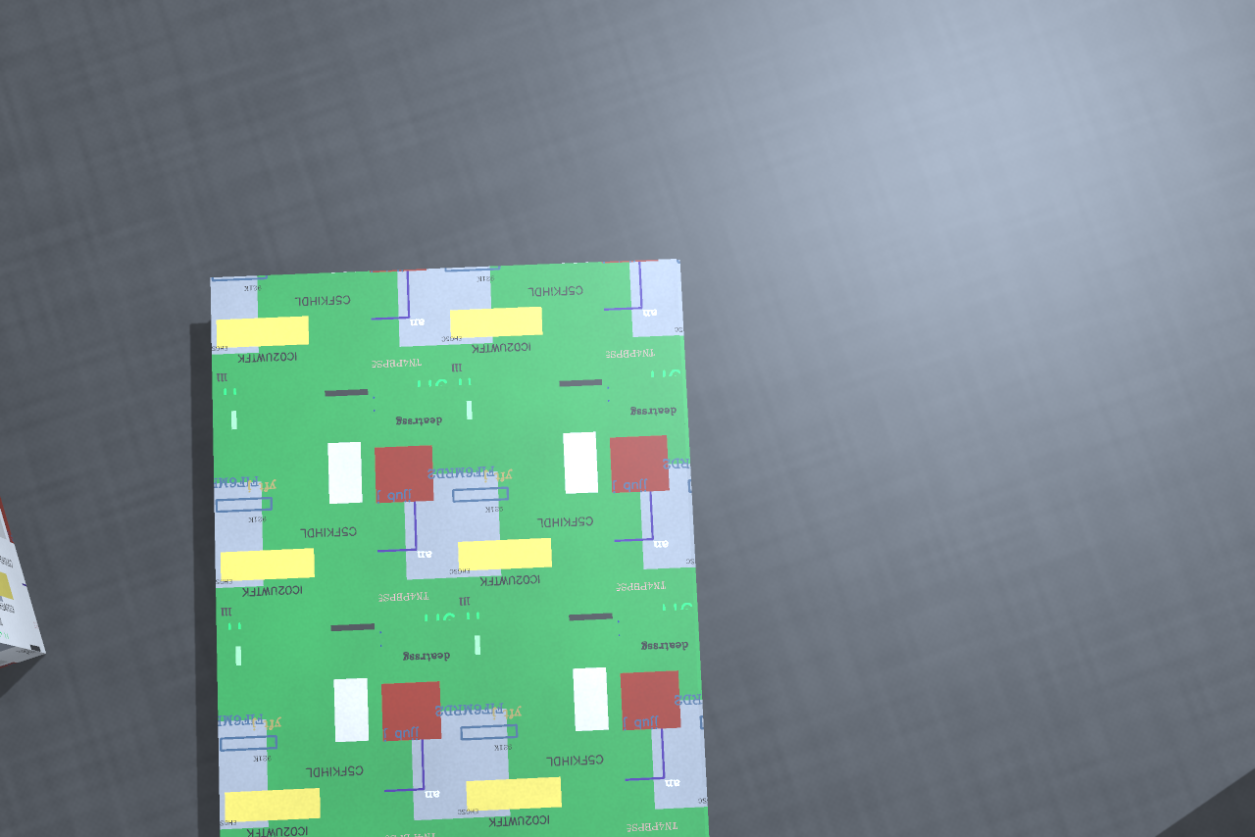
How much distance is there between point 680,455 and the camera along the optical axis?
574 millimetres

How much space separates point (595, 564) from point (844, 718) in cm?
7.8

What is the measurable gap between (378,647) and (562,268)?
0.107m

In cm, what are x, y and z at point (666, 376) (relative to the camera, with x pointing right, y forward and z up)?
(1.0, 57.7, 1.1)

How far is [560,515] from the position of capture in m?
0.571

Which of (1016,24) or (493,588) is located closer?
(493,588)

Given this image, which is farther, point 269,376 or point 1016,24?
point 1016,24

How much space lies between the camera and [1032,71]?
61.5 centimetres

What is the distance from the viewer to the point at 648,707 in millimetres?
564

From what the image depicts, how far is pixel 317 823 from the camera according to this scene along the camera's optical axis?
55.8 centimetres

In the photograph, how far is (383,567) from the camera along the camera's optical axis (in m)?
0.568

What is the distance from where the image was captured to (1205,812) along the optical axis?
58.5 centimetres

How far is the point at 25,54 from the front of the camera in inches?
24.04

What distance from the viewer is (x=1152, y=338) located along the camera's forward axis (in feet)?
1.982

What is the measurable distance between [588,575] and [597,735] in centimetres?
4.0

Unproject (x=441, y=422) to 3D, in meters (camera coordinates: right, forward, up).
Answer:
(-0.047, 0.574, -0.001)

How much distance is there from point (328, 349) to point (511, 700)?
3.94 inches

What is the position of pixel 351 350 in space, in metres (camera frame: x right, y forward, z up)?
(-0.070, 0.576, 0.017)

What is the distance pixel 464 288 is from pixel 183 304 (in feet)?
0.258

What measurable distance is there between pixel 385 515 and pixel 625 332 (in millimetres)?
76
